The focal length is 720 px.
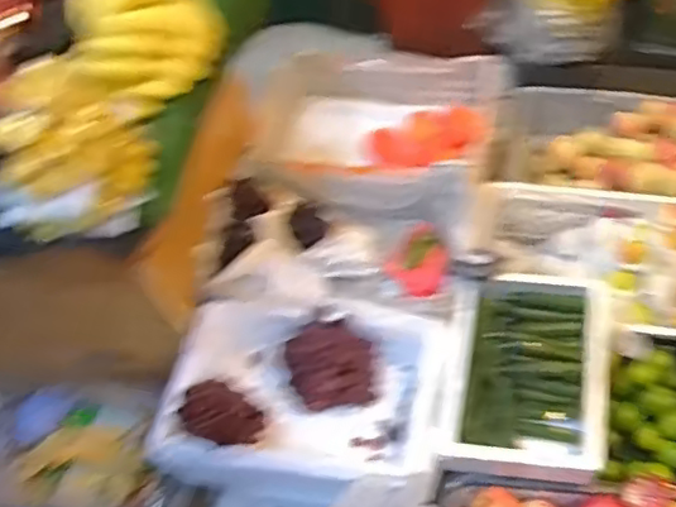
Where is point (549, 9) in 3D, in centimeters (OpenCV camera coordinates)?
(68.4, -77.7, 236.0)

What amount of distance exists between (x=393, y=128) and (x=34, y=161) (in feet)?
3.213

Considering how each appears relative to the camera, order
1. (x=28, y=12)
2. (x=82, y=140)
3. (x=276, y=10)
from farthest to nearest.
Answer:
1. (x=276, y=10)
2. (x=28, y=12)
3. (x=82, y=140)

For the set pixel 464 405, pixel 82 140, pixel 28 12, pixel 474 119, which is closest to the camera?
pixel 82 140

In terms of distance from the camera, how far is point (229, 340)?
149.7 centimetres

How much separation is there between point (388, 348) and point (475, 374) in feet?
0.633

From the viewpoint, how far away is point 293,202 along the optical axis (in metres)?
1.639

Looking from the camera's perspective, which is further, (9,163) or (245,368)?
(245,368)

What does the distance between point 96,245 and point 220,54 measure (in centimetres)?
41.9

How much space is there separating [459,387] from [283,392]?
386 millimetres

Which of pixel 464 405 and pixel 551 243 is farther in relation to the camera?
pixel 551 243

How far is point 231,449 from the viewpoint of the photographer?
1415 mm

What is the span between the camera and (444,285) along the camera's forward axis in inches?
57.58

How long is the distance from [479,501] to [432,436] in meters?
0.154

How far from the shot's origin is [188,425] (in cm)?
140.2

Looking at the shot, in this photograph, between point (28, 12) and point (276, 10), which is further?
point (276, 10)

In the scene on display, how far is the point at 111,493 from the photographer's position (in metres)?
1.776

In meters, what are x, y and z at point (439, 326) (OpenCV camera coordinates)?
(0.205, 0.148, 1.443)

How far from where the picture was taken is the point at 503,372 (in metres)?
1.375

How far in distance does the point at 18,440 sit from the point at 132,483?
1.313 feet

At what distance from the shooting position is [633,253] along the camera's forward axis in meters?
1.560

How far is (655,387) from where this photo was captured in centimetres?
145.1

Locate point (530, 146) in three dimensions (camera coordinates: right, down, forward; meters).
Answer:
(0.521, -0.288, 1.945)
